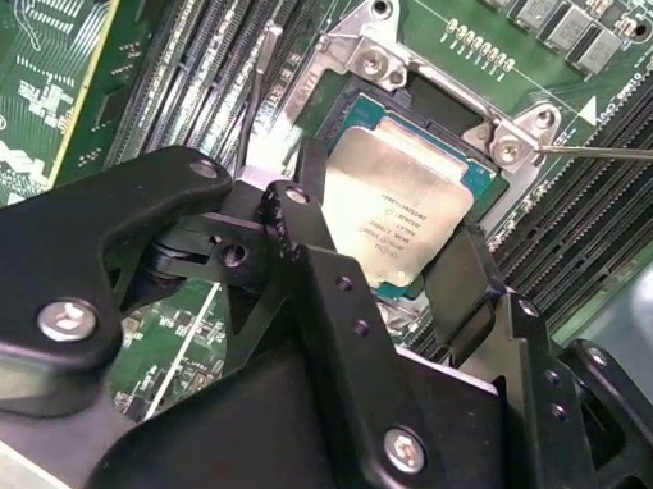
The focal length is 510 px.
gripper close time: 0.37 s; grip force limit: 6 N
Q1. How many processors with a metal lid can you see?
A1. One

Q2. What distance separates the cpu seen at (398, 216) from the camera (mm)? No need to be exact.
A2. 144

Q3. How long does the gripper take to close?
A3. 0.37 s

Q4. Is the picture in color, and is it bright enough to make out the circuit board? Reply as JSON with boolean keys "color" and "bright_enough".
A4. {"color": true, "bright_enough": true}

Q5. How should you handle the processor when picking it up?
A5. Grip it gently by its edges and lift it straight up, without touching the contacts underneath.

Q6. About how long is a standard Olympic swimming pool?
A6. An Olympic swimming pool is 50 meters long.

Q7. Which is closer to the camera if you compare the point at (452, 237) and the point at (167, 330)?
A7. point at (452, 237)

